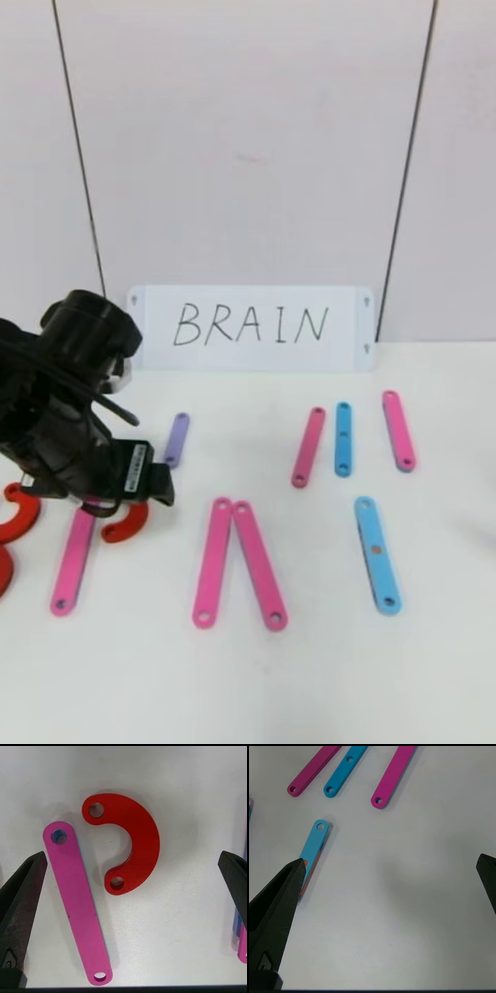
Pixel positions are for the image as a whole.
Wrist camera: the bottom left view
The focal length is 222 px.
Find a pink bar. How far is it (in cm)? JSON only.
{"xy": [76, 900], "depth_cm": 14.9}
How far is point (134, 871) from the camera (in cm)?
15.2
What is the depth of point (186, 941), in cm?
18.4
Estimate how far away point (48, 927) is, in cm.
16.7
